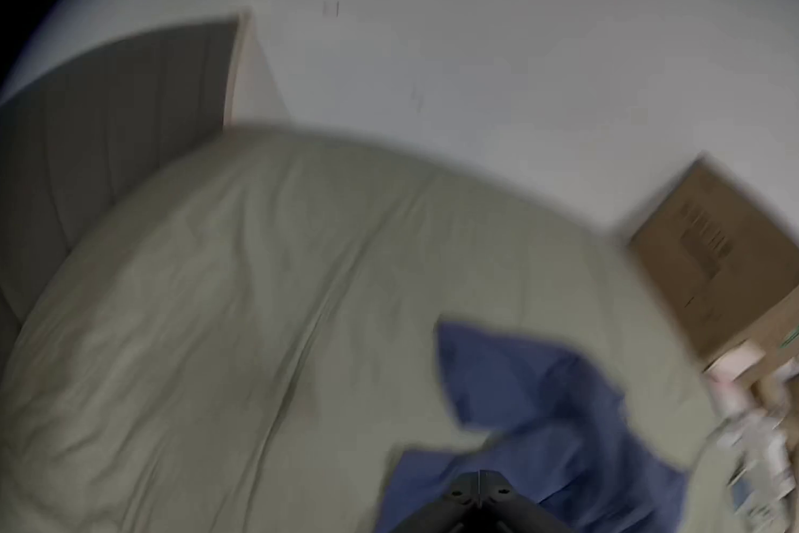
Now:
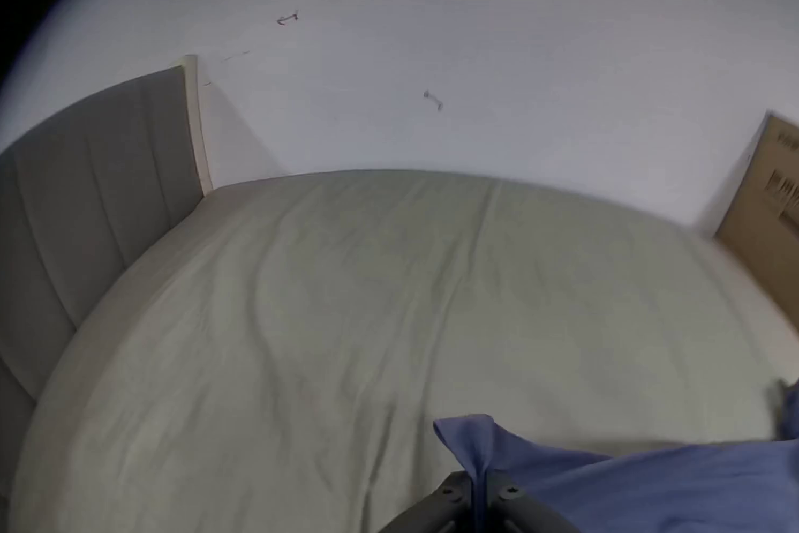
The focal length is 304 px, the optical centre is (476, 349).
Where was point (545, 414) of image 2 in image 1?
[423, 291]
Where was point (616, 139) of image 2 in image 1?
[553, 150]
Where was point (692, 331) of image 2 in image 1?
[547, 286]
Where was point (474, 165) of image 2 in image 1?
[437, 148]
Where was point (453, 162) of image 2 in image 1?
[421, 142]
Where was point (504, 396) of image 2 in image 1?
[403, 278]
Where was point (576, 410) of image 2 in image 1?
[441, 294]
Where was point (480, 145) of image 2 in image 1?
[445, 135]
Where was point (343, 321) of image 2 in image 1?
[326, 228]
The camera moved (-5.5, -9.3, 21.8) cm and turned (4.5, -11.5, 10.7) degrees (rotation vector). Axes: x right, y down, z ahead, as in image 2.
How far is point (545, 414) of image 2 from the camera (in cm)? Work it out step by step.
In image 1: (423, 291)
Lens distortion: small
Corrected for the turn = (423, 291) rotated by (-4.5, 11.5, -10.7) degrees = (477, 321)
Disparity in y = 321 - 414 = -93 px
Pixels from centre = 321 - 349 = -28 px
Depth = (focal length · move down - pixels from centre · move ahead) / disparity = (304 · (-9.3) - (-28) · 21.8) / (-93) = (-2827.2 - (-610.4)) / (-93) = -2216.8 / (-93) = 23.8 cm
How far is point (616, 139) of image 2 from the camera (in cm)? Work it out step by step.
In image 1: (553, 150)
Lens distortion: too large to triangulate
Depth ≈ 57.0 cm
